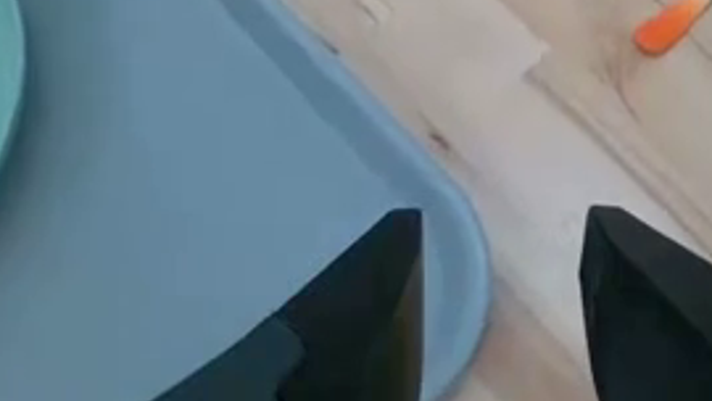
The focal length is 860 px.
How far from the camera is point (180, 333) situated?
0.40 metres

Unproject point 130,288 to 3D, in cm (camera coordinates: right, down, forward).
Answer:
(-10.3, 4.0, 41.4)

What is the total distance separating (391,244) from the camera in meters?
0.09

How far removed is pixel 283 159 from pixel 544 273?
0.444 ft

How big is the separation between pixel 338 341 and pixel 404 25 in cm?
37.7

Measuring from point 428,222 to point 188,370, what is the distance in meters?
0.12

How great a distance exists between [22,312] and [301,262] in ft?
0.44

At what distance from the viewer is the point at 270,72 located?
1.429 ft

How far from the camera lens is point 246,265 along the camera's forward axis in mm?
407

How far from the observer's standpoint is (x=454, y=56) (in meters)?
0.42

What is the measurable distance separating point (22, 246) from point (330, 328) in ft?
1.28

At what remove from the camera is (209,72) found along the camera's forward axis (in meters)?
0.44

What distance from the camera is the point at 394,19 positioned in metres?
0.44

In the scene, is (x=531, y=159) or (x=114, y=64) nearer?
(x=531, y=159)

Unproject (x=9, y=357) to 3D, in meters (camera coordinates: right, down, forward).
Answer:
(-0.157, 0.070, 0.414)

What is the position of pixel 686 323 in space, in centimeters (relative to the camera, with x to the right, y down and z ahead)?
(2.8, 1.0, 7.2)

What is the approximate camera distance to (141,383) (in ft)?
1.31

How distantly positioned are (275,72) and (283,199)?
6.8 centimetres

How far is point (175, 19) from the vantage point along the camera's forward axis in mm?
455
